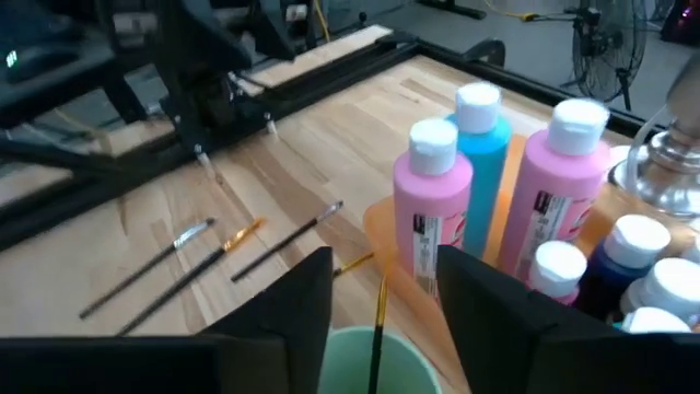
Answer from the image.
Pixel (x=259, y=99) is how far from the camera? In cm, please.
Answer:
56.8 cm
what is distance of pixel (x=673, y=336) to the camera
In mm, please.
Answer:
36 mm
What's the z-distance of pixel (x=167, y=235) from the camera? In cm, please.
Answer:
40.5 cm
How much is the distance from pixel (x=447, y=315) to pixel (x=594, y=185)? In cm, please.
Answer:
16.8 cm
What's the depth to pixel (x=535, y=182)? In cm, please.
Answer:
22.2 cm
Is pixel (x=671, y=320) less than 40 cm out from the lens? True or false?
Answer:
true
